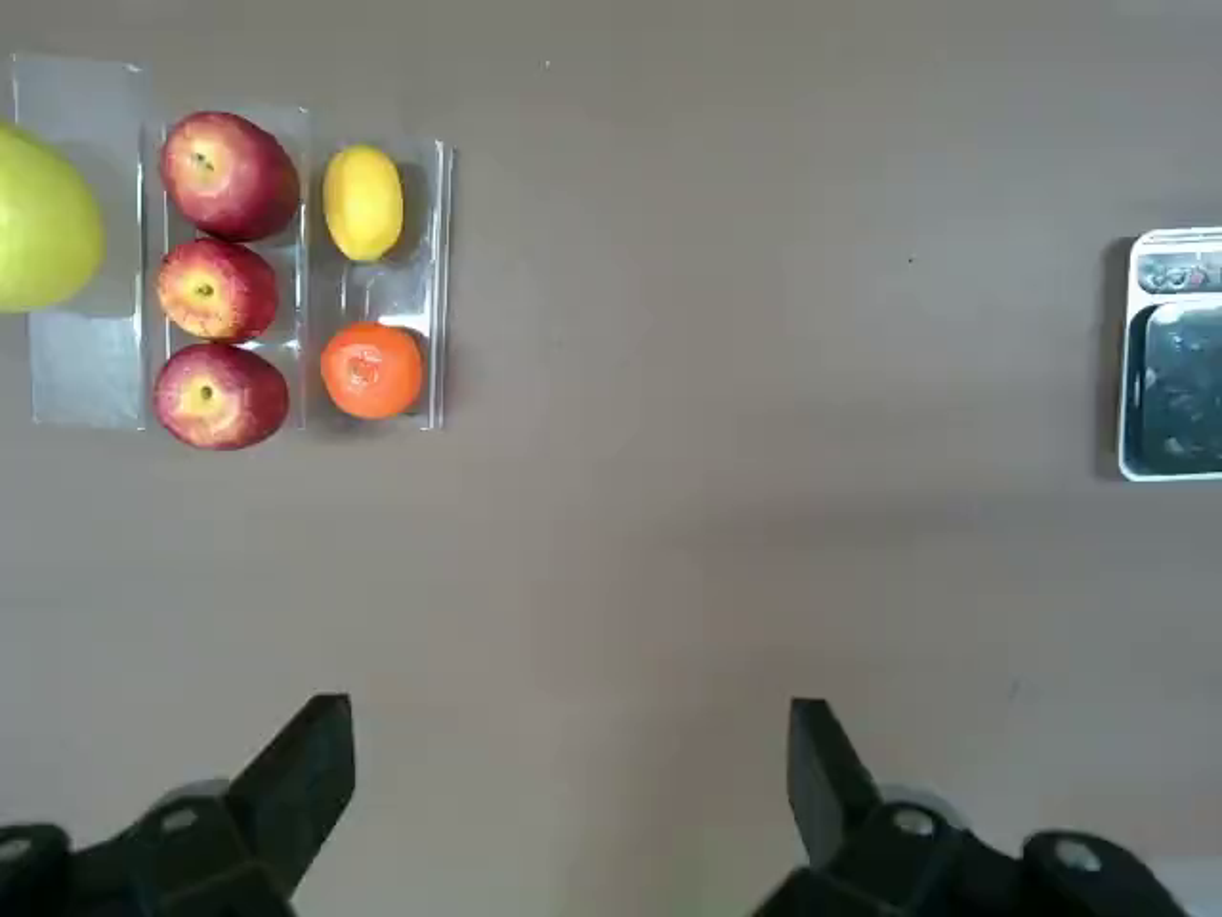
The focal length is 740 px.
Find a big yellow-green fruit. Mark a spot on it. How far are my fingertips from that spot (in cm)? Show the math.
Where the fingertips would meet: pixel (575, 709), depth ≈ 15.6 cm
Big yellow-green fruit: pixel (52, 239), depth ≈ 41.7 cm
Forward = object depth − fingertip depth = 41.7 − 15.6 = 26.1 cm
Right of the fingertips ≈ -31.1 cm
Down from the fingertips ≈ -18.1 cm
Distance = √(forward² + right² + down²) = √(26.1² + (-31.1)² + (-18.1)²) = 44.5 cm
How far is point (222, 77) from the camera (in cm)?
59.8
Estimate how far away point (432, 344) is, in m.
0.622
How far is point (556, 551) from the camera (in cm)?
65.3
